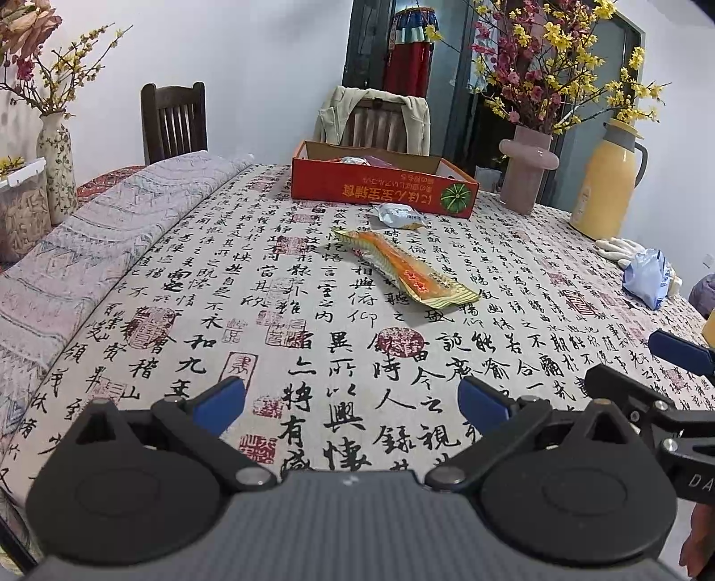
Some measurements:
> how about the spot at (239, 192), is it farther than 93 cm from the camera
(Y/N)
N
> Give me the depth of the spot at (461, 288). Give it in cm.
The depth of the spot at (461, 288) is 35.3 cm.
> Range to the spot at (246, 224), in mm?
The spot at (246, 224) has a depth from the camera of 433 mm.
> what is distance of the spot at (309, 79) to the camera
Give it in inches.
In this image, the depth of the spot at (309, 79) is roughly 65.1 in.
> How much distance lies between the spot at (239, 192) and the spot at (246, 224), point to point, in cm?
The spot at (246, 224) lies at a distance from the spot at (239, 192) of about 14.8 cm.
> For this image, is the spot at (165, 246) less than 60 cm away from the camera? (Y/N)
Y
